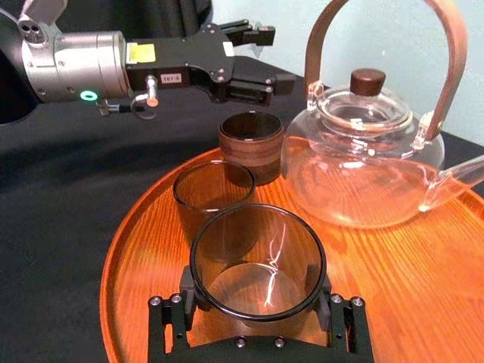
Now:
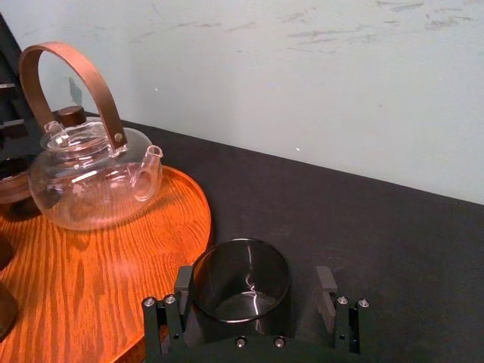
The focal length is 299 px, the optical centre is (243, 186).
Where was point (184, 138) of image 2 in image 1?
hidden
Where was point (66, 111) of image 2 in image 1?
[363, 75]
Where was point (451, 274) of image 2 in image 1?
out of view
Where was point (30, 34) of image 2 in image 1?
out of view
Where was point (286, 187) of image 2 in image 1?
out of view
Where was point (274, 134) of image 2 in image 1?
out of view
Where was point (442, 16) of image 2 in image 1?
out of view
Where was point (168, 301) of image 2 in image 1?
on the gripper
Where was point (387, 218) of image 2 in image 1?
out of view
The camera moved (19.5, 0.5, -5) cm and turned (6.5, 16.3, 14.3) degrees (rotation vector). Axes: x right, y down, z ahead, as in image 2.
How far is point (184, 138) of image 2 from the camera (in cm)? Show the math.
Match in image 1: hidden, so can't triangulate
Depth by eye ≈ 55.3 cm
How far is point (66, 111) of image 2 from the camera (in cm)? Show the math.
Match in image 1: (363, 75)
Lens distortion: small
Without the rotation = (363, 75) rotated by (-6.5, -16.3, -14.3) degrees = (247, 104)
Disparity in x = 247 - 66 = 181 px
Pixels from centre = 247 - 243 = 4 px
Depth = (focal length * move right - pixels from centre * move ahead) / disparity = (299 * 19.5 - 4 * (-5)) / 181 = (5830.5 - (-20)) / 181 = 5850.5 / 181 = 32.3 cm
